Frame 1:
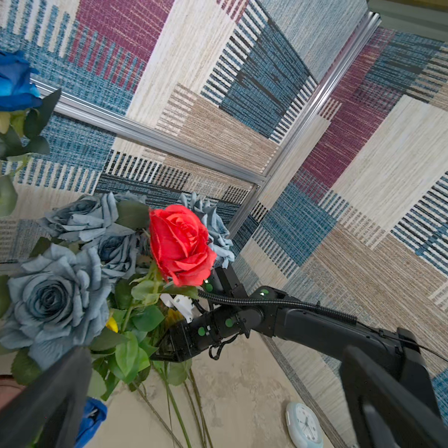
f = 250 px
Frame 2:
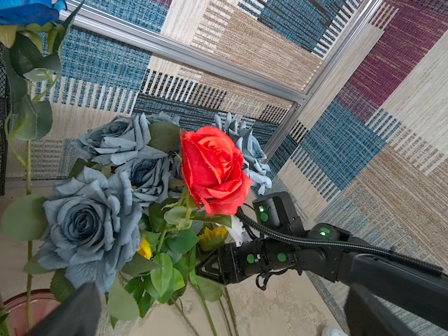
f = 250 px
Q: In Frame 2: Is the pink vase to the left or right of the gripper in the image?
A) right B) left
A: B) left
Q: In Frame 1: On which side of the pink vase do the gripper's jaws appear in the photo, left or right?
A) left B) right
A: B) right
